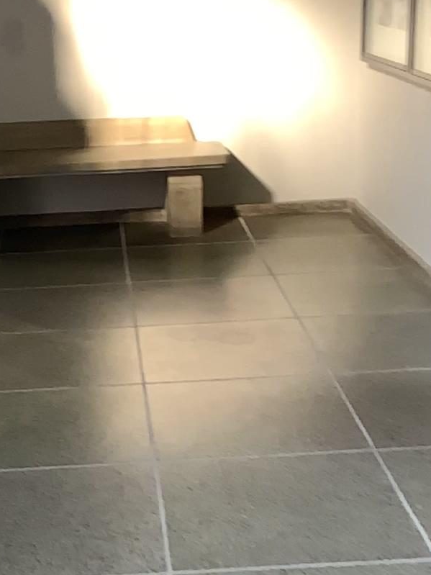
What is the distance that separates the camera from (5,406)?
13.1ft

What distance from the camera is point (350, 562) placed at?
2.95 meters

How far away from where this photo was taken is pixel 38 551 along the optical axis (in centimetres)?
300

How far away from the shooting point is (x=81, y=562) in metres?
2.95

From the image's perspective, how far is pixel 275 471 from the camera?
137 inches

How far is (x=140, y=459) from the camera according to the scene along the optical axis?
11.7 feet

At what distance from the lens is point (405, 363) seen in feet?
14.2

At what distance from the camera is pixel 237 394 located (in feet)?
13.3
